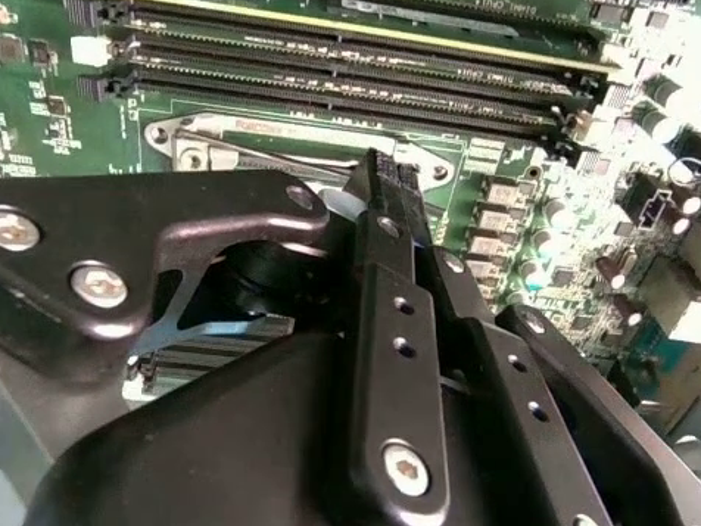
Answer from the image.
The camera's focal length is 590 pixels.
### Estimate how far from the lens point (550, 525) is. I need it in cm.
7.0 cm

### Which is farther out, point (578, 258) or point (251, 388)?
point (578, 258)

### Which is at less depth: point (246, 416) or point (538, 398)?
point (246, 416)

